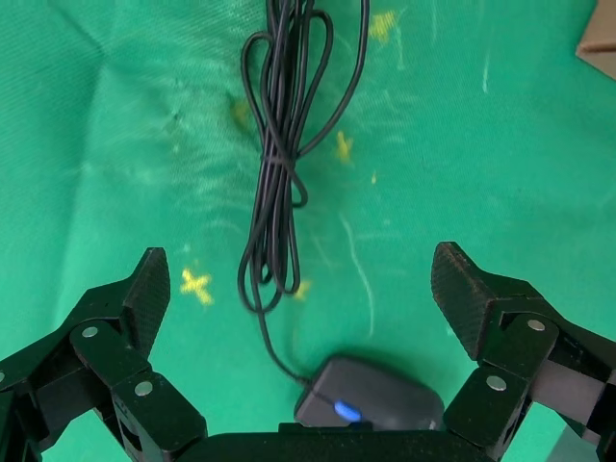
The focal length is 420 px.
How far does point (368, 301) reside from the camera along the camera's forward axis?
252 mm

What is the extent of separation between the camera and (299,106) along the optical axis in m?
0.184

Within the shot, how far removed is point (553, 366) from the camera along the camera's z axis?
3.98 inches

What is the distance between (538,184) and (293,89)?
7.26 inches

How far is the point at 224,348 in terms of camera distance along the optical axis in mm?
219

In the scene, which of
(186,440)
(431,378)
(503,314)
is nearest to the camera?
(186,440)

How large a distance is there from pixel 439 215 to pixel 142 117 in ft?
0.564

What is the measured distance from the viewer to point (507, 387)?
0.082m

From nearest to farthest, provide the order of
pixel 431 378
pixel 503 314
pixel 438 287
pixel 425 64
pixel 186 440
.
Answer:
1. pixel 186 440
2. pixel 503 314
3. pixel 438 287
4. pixel 425 64
5. pixel 431 378

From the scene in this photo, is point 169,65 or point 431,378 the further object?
point 431,378

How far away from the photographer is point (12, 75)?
14.2 cm

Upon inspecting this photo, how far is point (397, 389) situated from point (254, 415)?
0.301 feet

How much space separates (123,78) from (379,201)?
13.9 cm

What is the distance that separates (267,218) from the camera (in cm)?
19.1

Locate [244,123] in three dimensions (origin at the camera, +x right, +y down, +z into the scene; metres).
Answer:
(-0.028, -0.048, 0.185)

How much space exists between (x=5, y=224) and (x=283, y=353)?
0.495 ft

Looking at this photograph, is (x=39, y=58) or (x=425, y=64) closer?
(x=39, y=58)

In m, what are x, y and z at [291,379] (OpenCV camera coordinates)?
(-0.010, 0.088, 0.246)

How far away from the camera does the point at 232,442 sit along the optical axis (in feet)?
0.217

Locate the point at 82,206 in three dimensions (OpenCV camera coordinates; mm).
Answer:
(-93, -10, 166)

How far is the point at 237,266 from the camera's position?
0.675 ft

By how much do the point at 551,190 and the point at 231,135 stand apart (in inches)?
8.63

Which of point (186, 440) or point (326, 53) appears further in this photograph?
point (326, 53)
